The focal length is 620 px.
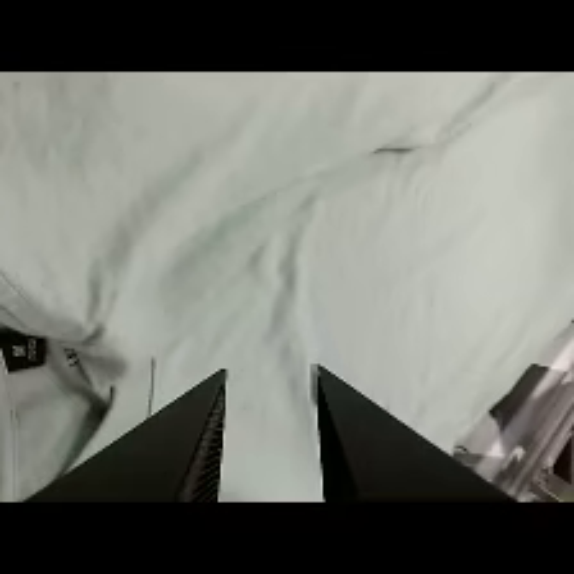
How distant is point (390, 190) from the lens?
435mm

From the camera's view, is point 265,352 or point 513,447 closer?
point 265,352

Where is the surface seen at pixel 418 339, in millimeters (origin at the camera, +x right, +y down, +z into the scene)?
(124, 35, 503)

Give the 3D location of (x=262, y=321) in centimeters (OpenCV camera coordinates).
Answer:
(-0.3, 1.5, 36.6)

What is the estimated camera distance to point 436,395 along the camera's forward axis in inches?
21.53

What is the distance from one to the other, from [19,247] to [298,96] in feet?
0.60

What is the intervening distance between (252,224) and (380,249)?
12.8 cm

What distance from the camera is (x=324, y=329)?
410 mm

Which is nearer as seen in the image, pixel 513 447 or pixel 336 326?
pixel 336 326

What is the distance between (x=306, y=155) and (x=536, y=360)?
0.46 m

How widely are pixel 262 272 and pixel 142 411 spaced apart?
0.10 metres

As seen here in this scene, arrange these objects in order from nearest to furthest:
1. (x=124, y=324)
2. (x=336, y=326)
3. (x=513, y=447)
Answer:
1. (x=124, y=324)
2. (x=336, y=326)
3. (x=513, y=447)

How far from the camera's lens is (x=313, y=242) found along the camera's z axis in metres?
0.39

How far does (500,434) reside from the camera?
24.16 inches

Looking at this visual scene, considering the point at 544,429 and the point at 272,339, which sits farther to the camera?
the point at 544,429

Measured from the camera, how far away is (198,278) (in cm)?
32.6

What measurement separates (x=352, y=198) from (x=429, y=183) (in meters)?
0.10

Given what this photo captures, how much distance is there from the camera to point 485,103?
0.50 m

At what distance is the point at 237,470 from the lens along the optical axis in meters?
0.37

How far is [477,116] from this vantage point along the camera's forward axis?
0.50 m

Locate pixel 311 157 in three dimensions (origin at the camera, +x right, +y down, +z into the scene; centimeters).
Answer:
(2.6, -8.4, 37.2)

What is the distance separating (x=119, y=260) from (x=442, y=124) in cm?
29.2

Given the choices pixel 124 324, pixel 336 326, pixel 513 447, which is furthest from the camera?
pixel 513 447
